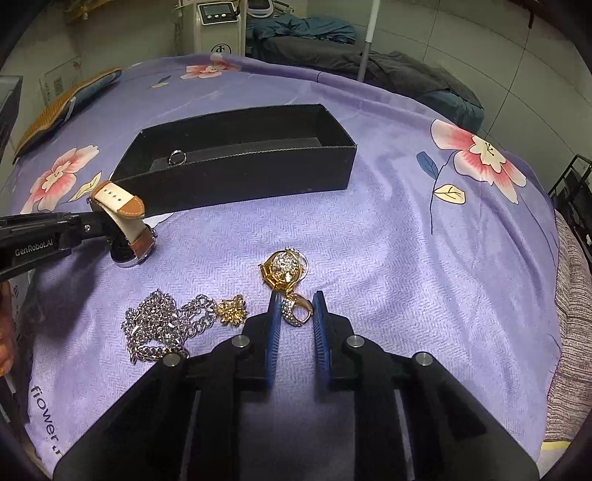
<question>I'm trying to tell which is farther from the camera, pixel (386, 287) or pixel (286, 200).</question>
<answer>Pixel (286, 200).</answer>
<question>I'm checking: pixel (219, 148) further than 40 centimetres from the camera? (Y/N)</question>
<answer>N.</answer>
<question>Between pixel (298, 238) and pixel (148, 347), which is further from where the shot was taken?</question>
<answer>Pixel (298, 238).</answer>
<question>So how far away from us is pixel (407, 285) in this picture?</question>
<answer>12.2 centimetres.</answer>
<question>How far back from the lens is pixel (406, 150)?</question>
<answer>23.4 centimetres.</answer>
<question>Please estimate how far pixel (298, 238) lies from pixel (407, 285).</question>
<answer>7.7 centimetres.</answer>
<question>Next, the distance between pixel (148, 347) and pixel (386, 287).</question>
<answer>14.4 centimetres.</answer>
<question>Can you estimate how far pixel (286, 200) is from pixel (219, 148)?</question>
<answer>11.1 centimetres.</answer>
